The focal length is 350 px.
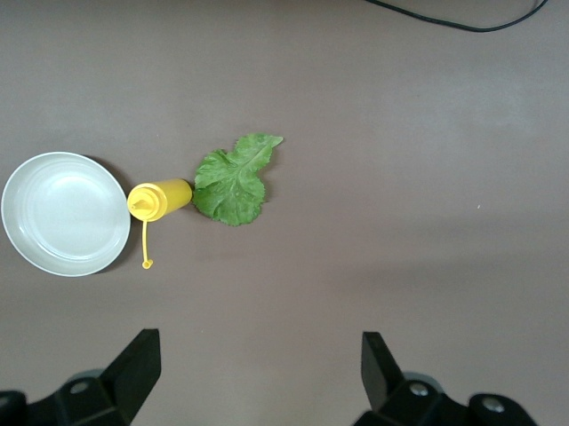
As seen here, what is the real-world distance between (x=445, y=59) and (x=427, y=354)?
0.49 meters

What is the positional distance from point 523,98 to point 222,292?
1.892ft

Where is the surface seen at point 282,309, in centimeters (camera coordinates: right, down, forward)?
(-0.8, 16.2, 58.8)

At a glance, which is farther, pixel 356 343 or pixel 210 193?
pixel 356 343

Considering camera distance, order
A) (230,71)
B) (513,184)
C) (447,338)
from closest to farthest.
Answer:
(230,71), (513,184), (447,338)

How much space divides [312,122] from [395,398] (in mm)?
480

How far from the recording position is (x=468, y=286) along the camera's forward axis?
0.58 meters

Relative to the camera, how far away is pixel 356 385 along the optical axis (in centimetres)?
61.3

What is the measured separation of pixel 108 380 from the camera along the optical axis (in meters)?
0.11

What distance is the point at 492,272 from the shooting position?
1.909ft

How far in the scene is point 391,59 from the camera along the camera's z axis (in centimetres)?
52.6

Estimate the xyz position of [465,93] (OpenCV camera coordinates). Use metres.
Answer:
(0.280, -0.190, 0.535)

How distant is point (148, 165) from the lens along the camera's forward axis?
54.6 cm

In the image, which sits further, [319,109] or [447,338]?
[447,338]

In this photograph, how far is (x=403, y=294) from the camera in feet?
1.92

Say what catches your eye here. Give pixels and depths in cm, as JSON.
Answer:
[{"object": "lettuce leaf", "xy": [233, 177], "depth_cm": 53.3}, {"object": "yellow squeeze bottle", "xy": [160, 200], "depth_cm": 41.4}, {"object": "beige plate", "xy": [65, 213], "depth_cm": 55.1}]

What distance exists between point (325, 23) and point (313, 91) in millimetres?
102

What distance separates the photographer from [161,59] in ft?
1.71
